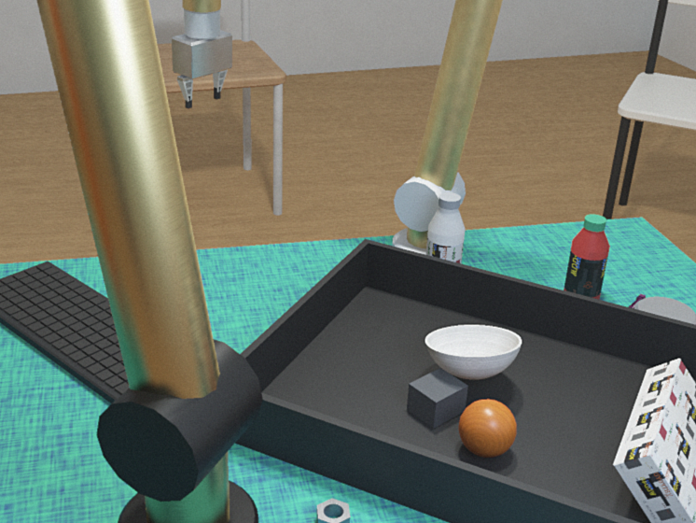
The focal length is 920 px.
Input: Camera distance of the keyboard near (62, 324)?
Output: 120.9 centimetres
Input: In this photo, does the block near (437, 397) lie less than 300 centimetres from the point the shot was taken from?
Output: Yes
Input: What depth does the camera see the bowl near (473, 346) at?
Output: 116.7 centimetres
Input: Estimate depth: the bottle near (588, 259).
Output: 130.0 centimetres
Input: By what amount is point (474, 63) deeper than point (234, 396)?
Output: 43.2 centimetres
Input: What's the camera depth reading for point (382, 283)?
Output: 134.1 centimetres
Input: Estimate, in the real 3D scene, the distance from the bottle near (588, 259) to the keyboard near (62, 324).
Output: 72.7 centimetres
